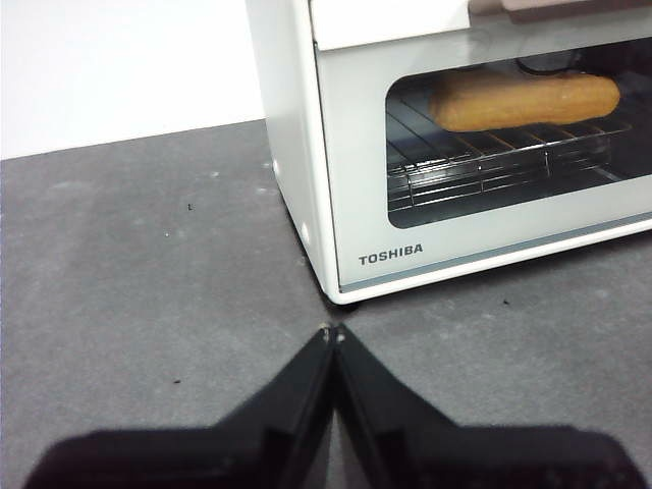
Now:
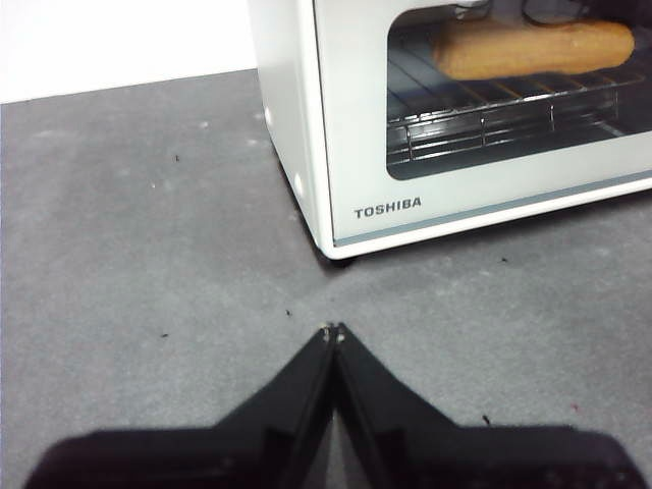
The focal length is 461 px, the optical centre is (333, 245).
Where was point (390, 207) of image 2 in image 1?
[393, 253]
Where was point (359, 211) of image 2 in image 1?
[363, 258]
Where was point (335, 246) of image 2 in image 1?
[341, 291]
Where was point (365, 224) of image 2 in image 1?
[369, 270]
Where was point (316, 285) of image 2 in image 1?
hidden
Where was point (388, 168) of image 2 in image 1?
[389, 216]
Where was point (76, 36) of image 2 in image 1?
[95, 93]
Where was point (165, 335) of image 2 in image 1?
[177, 382]
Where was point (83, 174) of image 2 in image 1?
[99, 224]
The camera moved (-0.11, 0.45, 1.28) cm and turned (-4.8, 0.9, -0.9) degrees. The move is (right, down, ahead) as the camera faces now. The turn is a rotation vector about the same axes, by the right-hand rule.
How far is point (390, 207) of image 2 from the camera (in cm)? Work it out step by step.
Same point in image 1: (393, 253)
Lens distortion: small
With the camera's turn undone = (393, 253) rotated by (4.8, -0.9, 0.9) degrees = (386, 215)
Parallax in y = 215 - 207 = 8 px, too small to triangulate
Estimated depth ≈ 26.5 cm
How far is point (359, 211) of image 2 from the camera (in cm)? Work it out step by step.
Same point in image 1: (363, 258)
Lens distortion: small
With the camera's turn undone = (363, 258) rotated by (4.8, -0.9, 0.9) degrees = (356, 220)
Parallax in y = 220 - 211 = 9 px, too small to triangulate
Estimated depth ≈ 26.1 cm
